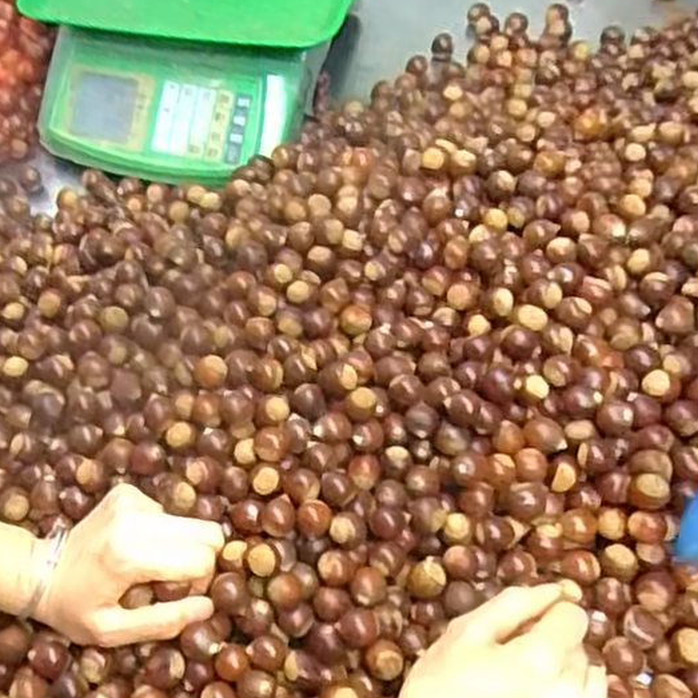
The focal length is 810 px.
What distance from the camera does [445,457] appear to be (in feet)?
1.720

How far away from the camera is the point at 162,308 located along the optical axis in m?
0.554

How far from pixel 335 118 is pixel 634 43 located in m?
0.282

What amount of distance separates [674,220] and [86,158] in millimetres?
481

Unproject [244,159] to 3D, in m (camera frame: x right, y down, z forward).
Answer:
(-0.088, -0.156, 0.682)

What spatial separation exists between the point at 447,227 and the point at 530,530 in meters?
0.224

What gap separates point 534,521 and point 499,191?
0.251 m

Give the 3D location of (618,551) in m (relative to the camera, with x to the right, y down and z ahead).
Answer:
(0.161, 0.123, 0.507)

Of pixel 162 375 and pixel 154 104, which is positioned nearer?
pixel 162 375

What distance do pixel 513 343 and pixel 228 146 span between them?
0.302m

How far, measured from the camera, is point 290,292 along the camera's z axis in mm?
569

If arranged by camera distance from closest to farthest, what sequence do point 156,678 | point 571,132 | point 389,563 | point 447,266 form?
point 156,678, point 389,563, point 447,266, point 571,132

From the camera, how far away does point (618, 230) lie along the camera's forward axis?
1.961ft

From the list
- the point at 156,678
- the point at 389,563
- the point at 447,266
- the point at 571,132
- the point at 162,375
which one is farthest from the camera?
the point at 571,132

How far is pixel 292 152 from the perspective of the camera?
676 millimetres

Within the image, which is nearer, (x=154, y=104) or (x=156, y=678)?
(x=156, y=678)

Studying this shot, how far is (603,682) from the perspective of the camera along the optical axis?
45.7cm

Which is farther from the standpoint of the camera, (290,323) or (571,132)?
(571,132)

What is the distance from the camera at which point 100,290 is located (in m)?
0.585

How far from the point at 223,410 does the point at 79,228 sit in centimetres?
25.1

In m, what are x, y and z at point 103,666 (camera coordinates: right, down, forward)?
(-0.144, 0.187, 0.454)

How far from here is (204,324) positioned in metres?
0.563

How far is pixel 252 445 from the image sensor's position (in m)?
0.505
